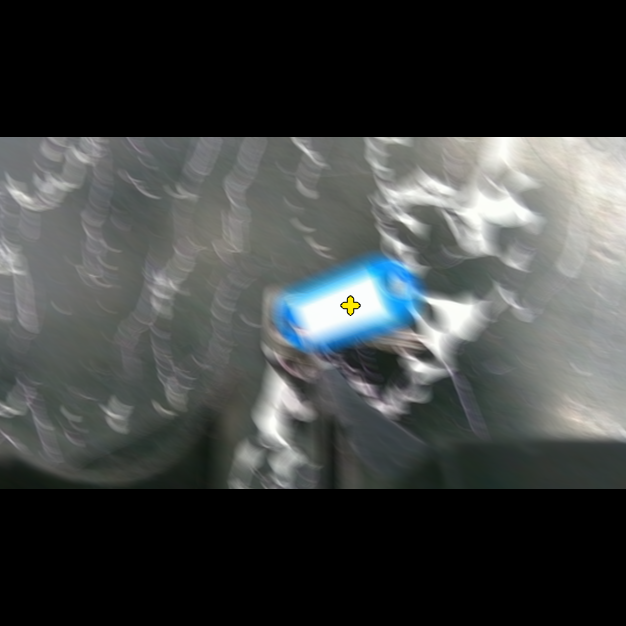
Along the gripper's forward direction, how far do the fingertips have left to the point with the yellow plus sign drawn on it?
1.5 cm
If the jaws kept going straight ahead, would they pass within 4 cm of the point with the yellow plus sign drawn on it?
yes
